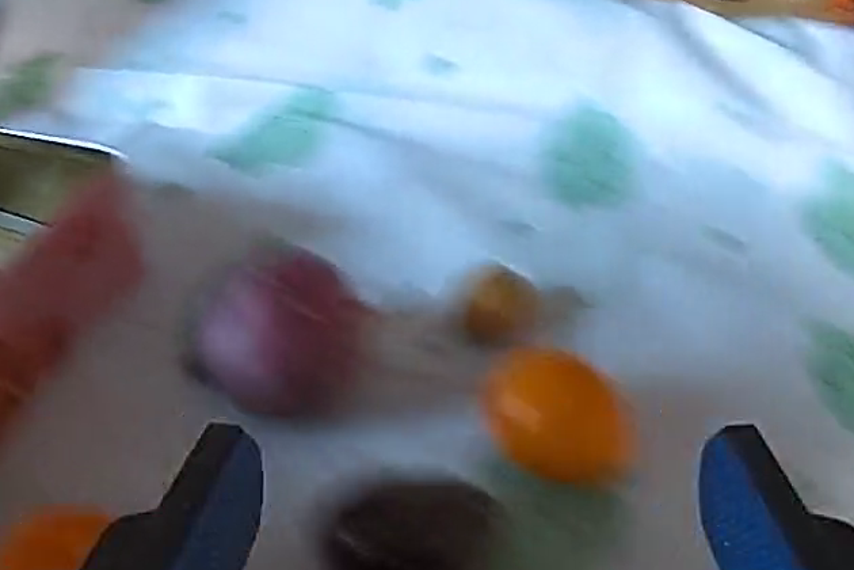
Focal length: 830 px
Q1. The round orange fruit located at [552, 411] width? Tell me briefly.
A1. The round orange fruit located at [552, 411] has a width of 3.9 cm.

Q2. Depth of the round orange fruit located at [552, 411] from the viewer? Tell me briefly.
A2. The depth of the round orange fruit located at [552, 411] is 21.5 cm.

